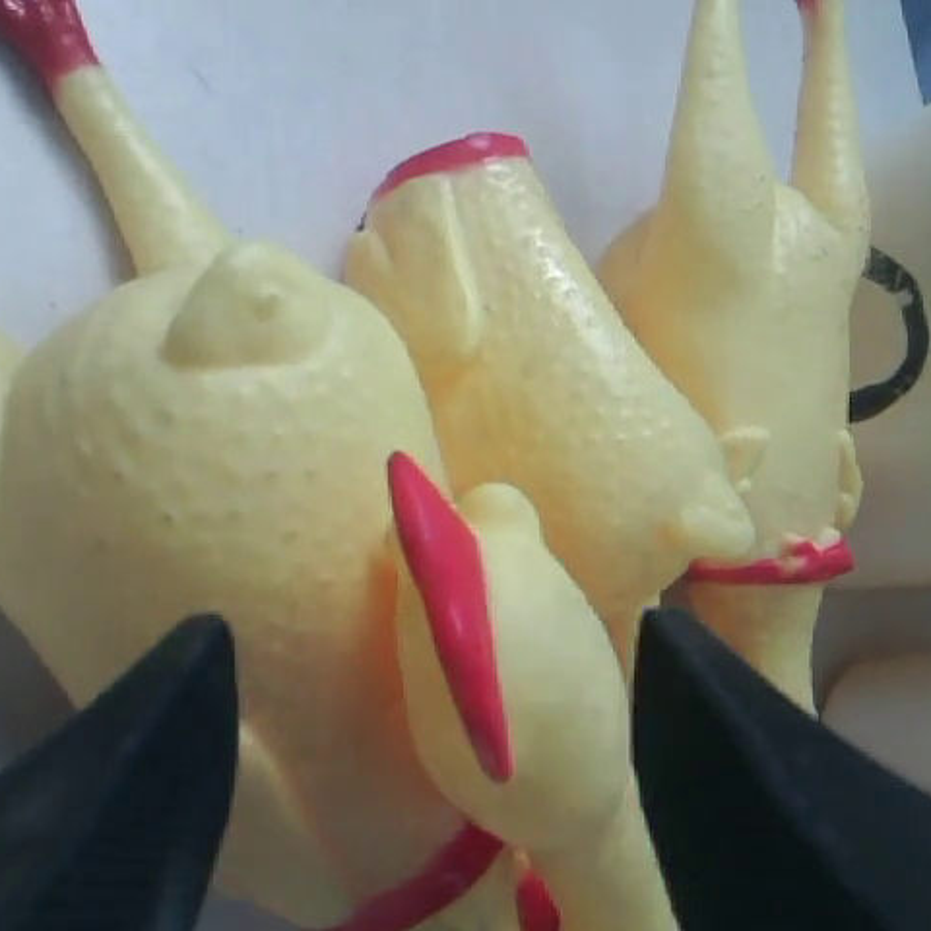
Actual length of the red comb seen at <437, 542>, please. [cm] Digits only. 4.5
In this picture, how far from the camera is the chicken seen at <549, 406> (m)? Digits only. 0.216
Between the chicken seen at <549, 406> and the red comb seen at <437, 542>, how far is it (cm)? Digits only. 8.9
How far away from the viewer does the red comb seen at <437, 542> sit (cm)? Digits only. 13.4
